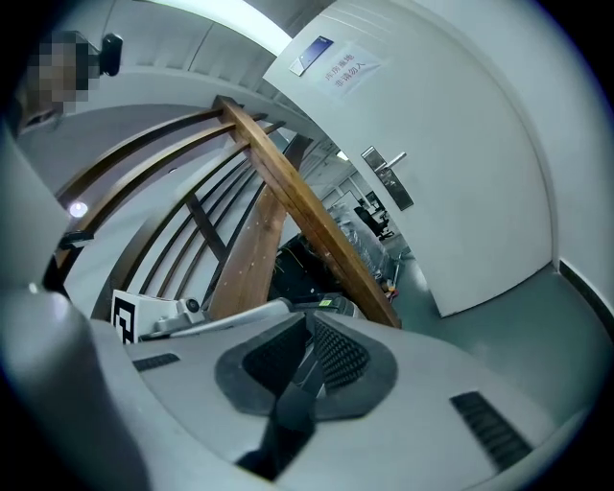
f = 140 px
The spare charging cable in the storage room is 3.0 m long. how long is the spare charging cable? The spare charging cable is 3.0 m long.
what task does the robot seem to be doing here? possibly going through a doorway
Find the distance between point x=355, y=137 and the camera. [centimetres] 59.3 cm.
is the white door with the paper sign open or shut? open
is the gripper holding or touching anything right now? No object is clearly visible in the gripper.
